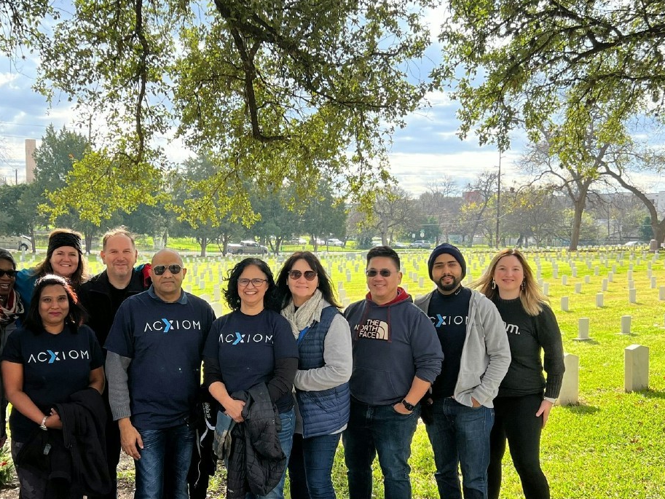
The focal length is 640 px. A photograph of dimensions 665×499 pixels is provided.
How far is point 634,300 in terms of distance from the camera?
70.4 feet

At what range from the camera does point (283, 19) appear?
7.68 meters

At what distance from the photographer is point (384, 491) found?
4.54 m

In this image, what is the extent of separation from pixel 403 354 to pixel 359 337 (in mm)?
322

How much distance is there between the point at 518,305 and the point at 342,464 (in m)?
3.11

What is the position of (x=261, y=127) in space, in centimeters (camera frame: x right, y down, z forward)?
(-103, -171, 913)

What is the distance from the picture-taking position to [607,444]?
757 cm

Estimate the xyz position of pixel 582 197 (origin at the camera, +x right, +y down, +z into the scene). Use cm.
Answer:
(1971, -405, 5479)

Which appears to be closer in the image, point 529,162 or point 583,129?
point 583,129

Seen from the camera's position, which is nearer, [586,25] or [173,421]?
[173,421]

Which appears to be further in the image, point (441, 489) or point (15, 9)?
point (15, 9)

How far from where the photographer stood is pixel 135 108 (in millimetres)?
9292

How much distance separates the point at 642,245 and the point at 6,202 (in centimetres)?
5716

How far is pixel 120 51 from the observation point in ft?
28.6

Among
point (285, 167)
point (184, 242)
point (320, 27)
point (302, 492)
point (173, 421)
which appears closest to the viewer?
point (173, 421)

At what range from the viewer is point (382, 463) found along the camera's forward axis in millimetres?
4457

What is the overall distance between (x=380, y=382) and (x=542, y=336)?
1218mm

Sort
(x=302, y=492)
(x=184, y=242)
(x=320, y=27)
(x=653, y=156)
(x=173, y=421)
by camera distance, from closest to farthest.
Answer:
(x=173, y=421) < (x=302, y=492) < (x=320, y=27) < (x=653, y=156) < (x=184, y=242)

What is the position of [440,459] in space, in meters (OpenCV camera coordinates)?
(0.78, 1.55, 4.79)

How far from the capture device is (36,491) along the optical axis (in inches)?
147

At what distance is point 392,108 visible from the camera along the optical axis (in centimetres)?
877

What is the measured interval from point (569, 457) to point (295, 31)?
18.6 ft

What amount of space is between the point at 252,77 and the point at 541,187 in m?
48.3
